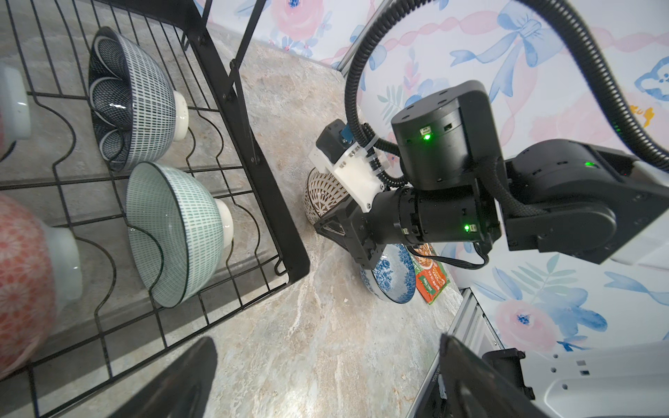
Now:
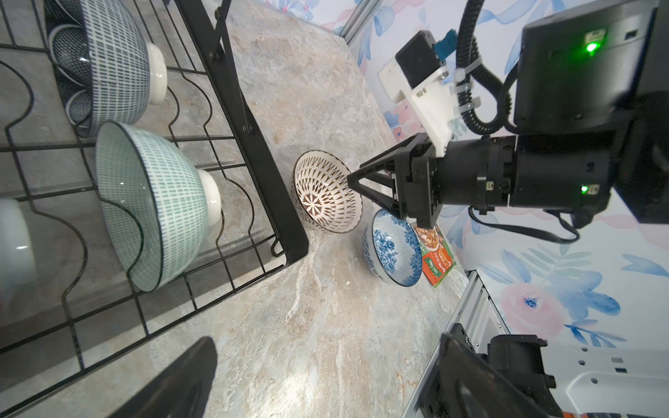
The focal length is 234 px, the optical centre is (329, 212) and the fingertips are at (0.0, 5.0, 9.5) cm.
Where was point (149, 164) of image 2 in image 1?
[181, 198]
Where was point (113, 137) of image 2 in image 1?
[147, 174]
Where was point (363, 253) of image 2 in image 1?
[360, 272]
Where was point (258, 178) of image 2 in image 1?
[264, 204]
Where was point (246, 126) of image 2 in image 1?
[254, 158]
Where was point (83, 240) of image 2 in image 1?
[113, 262]
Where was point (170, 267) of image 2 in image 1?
[192, 285]
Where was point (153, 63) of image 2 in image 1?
[178, 109]
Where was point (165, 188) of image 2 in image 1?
[192, 218]
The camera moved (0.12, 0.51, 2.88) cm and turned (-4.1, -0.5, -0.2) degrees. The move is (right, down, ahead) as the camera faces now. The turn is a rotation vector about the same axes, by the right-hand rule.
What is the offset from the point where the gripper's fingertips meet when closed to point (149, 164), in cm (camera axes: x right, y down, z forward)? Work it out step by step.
In image 1: (181, 198)
Lens distortion: small
Without the rotation = (181, 198) rotated by (4.1, 0.5, 0.2) degrees = (183, 181)
Shift in x = 183 - 149 = 34 px
Pixels from centre = 183 - 329 = -146 px
Depth = (focal length · move right - pixels from centre · move ahead) / shift = (234 · 0.12 - (-146) · 2.88) / 34 = (28.08 - (-420.48)) / 34 = 448.56 / 34 = 13.2 cm
Right of the camera = (x - centre x) · depth / focal length = (149 - 329) · 13.2 / 234 = -10.2 cm
Down from the camera = (y - centre y) · depth / focal length = (164 - 212) · 13.2 / 234 = -2.7 cm
From the fingertips = (right, down, depth) - fingertips = (-10.2, -2.7, 13.2) - (0.0, 5.0, 9.5) = (-10.2, -7.7, 3.7) cm
Between the fingers? no
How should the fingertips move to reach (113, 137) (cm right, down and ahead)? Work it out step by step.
In image 1: (147, 174)
Lens distortion: small
Without the rotation = (147, 174) rotated by (4.1, 0.5, 0.2) degrees = (148, 156)
Shift in x = 148 - 113 = 35 px
Pixels from centre = 148 - 329 = -181 px
Depth = (focal length · move right - pixels from centre · move ahead) / shift = (234 · 0.12 - (-181) · 2.88) / 35 = (28.08 - (-521.28)) / 35 = 549.36 / 35 = 15.7 cm
Right of the camera ≈ -14.5 cm
Down from the camera ≈ -4.8 cm
From the fingertips = (right, down, depth) - fingertips = (-14.5, -4.8, 15.7) - (0.0, 5.0, 9.5) = (-14.5, -9.8, 6.2) cm
Between the fingers? no
